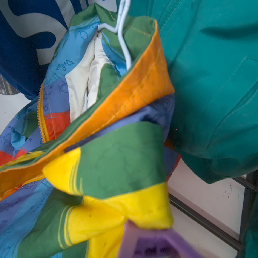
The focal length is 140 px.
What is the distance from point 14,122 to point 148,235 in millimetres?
310

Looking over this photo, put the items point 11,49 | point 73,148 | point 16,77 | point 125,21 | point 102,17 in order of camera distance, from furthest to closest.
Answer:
1. point 16,77
2. point 11,49
3. point 102,17
4. point 125,21
5. point 73,148

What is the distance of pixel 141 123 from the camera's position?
7.3 centimetres

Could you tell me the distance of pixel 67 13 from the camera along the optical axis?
244 mm

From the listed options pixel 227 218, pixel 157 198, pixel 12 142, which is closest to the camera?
pixel 157 198

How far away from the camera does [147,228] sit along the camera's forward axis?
65 millimetres

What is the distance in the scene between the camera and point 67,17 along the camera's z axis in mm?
247

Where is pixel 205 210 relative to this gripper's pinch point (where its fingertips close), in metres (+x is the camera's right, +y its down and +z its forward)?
(0.195, 0.155, 0.274)

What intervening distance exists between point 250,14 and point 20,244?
0.215m

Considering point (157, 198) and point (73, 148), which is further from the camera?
point (73, 148)

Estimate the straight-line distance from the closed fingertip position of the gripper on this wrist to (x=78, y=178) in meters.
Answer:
0.050

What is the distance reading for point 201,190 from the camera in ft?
1.285

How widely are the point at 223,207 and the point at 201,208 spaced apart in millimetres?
70

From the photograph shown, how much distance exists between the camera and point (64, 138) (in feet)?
0.273

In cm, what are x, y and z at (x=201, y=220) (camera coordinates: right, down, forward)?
(17.6, 20.6, 32.8)

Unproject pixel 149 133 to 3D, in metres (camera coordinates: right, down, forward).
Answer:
(0.011, 0.002, 0.072)

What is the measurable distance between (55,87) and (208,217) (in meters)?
0.439

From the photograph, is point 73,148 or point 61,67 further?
point 61,67

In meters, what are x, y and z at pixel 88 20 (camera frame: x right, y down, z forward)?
(-0.044, -0.113, 0.167)

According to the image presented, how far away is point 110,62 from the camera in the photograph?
15.8 cm

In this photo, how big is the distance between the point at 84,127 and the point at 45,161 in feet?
0.114

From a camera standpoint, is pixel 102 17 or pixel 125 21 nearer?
pixel 125 21

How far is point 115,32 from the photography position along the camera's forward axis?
130 mm

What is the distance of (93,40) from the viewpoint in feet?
0.575

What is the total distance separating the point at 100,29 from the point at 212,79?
126 mm

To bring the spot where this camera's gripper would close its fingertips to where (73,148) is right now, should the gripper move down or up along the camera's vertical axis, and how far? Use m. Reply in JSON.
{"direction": "up", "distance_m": 0.040}

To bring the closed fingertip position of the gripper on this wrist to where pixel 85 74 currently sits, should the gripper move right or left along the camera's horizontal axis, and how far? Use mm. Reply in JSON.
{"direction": "left", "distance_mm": 67}
